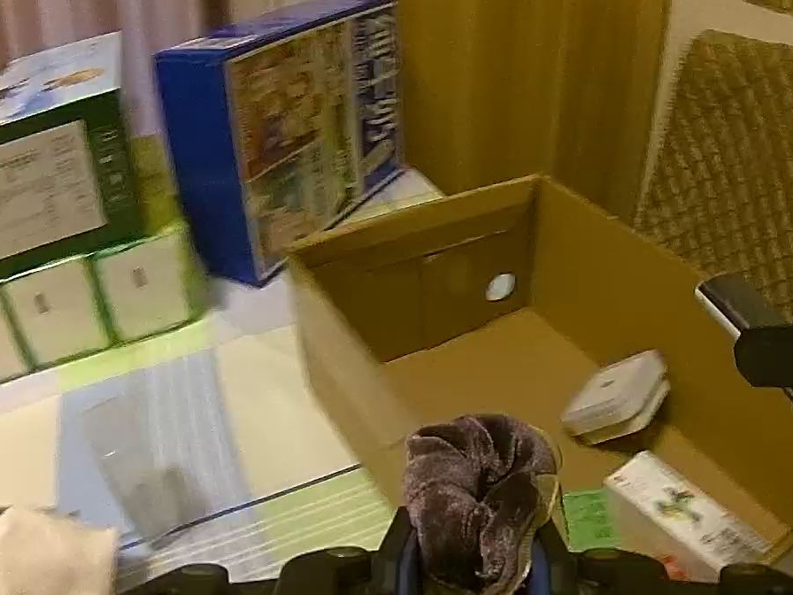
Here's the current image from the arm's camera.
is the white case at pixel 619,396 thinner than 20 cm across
Yes
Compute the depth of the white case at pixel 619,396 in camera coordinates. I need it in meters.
0.43
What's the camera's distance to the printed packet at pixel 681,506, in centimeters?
39
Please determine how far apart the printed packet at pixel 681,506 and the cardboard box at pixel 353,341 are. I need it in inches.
9
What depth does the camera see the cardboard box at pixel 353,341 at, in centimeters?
35
